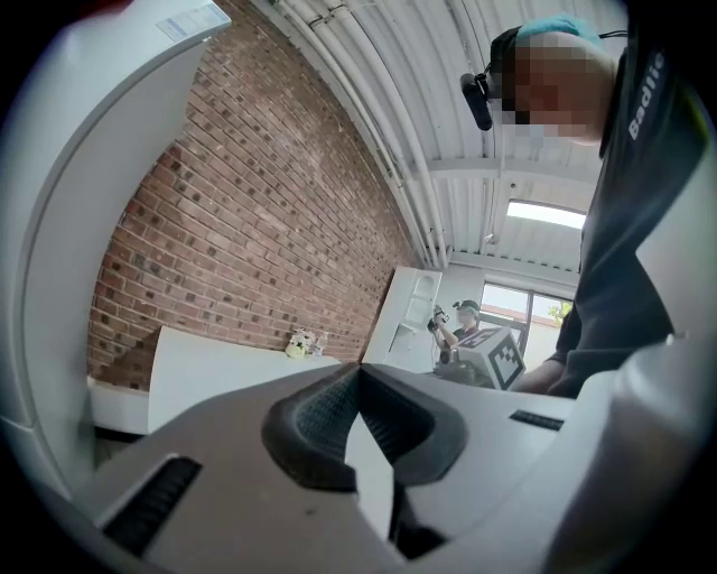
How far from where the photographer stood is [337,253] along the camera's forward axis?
1.323 m

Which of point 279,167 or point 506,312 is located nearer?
point 279,167

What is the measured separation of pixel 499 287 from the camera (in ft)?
9.771

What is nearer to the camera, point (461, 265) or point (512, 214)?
point (512, 214)

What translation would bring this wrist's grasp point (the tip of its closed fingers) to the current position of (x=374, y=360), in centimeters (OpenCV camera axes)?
(15.9, 82.4, 172.5)

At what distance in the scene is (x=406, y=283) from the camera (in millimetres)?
2016

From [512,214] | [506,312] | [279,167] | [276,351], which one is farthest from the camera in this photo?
[506,312]

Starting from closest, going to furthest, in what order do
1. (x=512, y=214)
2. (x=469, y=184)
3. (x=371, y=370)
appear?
(x=371, y=370) → (x=512, y=214) → (x=469, y=184)

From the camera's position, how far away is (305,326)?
1183 millimetres

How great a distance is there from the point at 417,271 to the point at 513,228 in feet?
6.148

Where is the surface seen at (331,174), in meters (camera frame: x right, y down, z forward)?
(-0.209, -0.791, 1.088)

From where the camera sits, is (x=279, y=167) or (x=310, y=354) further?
(x=310, y=354)

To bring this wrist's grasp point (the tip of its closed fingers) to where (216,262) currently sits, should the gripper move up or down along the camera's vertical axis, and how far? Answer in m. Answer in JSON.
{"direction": "up", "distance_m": 0.153}

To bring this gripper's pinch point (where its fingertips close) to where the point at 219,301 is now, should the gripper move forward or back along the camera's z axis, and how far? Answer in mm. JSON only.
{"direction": "forward", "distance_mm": 580}

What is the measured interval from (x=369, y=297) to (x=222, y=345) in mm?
1413

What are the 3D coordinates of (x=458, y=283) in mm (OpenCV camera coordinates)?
(1955, -16, 3083)

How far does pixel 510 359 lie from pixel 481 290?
3.472m

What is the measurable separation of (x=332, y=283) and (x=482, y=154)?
78.34 inches

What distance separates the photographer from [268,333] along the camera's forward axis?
3.096 feet

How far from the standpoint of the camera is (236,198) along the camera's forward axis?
662 millimetres

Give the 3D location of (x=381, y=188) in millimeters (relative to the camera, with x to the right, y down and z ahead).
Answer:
(228, -1018, 1666)

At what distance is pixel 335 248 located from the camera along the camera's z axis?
4.238 ft

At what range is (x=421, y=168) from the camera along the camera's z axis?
1.360 metres

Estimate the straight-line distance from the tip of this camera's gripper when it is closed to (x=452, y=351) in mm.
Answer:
159

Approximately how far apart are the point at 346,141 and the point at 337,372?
1582 mm

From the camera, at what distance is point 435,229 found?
7.439 ft

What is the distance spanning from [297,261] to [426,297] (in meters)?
1.456
